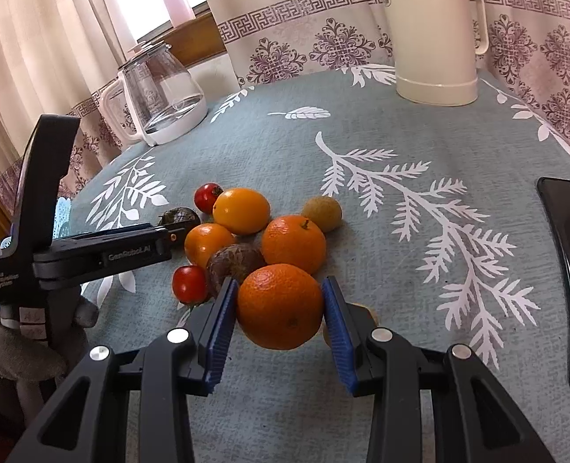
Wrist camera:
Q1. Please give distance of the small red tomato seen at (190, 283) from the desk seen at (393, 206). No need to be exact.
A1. The distance is about 154 mm.

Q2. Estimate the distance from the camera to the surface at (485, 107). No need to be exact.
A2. About 247 mm from the camera.

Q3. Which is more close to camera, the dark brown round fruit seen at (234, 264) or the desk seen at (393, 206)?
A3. That's the dark brown round fruit.

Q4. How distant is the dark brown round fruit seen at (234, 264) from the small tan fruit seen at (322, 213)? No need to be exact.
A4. About 67 mm, straight-line.

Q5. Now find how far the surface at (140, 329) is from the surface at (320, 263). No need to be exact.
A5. Just about 145 mm.

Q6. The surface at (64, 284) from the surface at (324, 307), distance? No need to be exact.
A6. Estimated: 132 mm.

